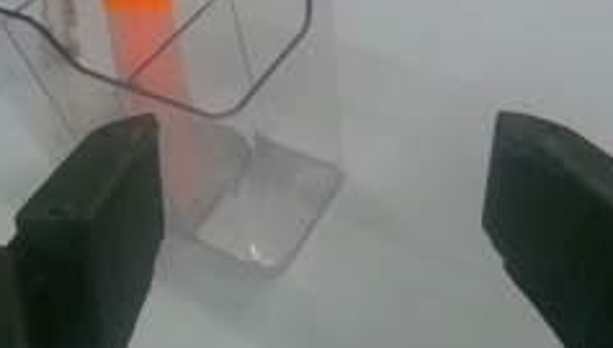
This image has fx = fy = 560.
<question>I want to know how far the surface at (346, 112) is from the camera. I need it in mm. Reply in plain English.</question>
<answer>Looks like 263 mm.</answer>
<question>Say the depth of the surface at (222, 9). I need it in mm. Reply in plain English.</question>
<answer>Roughly 193 mm.</answer>
<question>Compute the depth of the surface at (596, 266) in camera coordinates. I need it in mm. Reply in plain English.</question>
<answer>76 mm or so.</answer>
<question>What is the direct line distance between the surface at (212, 189) and the surface at (222, 9) (mm)? Reply in plain English.</question>
<answer>About 65 mm, straight-line.</answer>
<question>depth of the surface at (467, 326)
I need it in mm. Reply in plain English.</question>
<answer>It's roughly 193 mm from the lens.</answer>
<question>In this picture, how far from the camera is the surface at (212, 189) (mm)? Reply in plain English.</question>
<answer>Roughly 177 mm.</answer>
